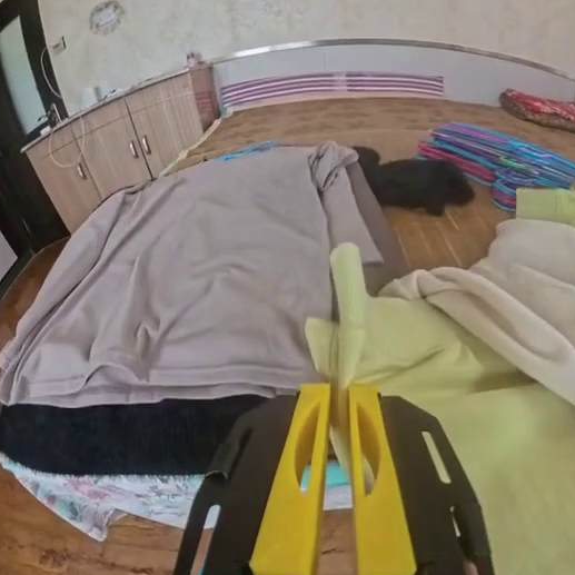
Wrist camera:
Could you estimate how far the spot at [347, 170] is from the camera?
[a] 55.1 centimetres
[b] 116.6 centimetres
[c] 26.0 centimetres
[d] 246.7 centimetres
[a] 55.1 centimetres
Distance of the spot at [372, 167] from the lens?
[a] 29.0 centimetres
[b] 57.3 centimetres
[b] 57.3 centimetres
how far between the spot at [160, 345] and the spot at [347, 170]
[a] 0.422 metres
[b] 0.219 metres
[a] 0.422 metres
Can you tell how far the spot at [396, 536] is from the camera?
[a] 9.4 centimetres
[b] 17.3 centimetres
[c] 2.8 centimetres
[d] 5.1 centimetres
[d] 5.1 centimetres
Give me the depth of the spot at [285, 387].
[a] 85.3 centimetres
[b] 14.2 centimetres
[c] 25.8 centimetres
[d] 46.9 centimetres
[c] 25.8 centimetres
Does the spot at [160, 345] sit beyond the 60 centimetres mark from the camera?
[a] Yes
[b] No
[b] No
